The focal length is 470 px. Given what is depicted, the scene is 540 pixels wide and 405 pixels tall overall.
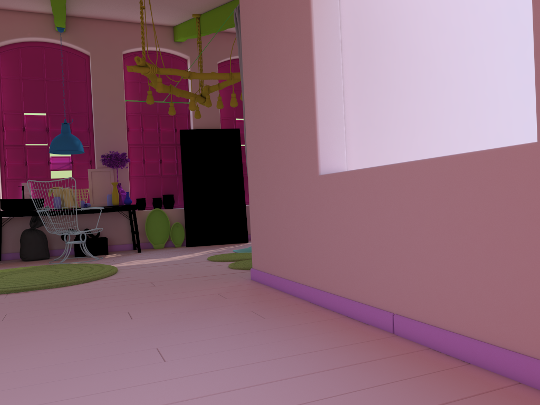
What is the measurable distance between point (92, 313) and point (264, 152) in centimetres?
192

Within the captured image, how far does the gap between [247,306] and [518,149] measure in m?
2.17

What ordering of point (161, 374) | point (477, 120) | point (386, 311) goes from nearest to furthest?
point (161, 374), point (386, 311), point (477, 120)

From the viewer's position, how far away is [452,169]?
212 centimetres

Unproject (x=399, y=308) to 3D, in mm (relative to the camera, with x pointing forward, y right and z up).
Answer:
(2521, 698, -544)

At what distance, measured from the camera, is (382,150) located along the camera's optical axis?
11.7ft

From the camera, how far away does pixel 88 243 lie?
7.67m

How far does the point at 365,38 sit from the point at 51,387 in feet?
9.95

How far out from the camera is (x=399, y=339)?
245 cm

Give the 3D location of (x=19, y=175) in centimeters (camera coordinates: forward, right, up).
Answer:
(797, -427, 55)

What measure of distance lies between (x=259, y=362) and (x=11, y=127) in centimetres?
747

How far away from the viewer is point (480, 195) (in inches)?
78.1

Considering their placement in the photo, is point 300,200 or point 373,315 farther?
point 300,200

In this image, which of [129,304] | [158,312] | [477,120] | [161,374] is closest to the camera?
[161,374]

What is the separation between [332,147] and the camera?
331 cm

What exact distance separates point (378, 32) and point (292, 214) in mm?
1536

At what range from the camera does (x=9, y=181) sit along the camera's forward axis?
791 centimetres

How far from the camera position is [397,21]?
3.63 meters

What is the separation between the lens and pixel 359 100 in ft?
11.5

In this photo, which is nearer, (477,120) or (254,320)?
(254,320)

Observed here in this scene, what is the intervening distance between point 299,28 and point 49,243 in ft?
20.7

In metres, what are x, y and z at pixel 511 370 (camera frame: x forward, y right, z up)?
(1.87, 0.96, -0.65)

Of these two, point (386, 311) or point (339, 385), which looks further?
point (386, 311)
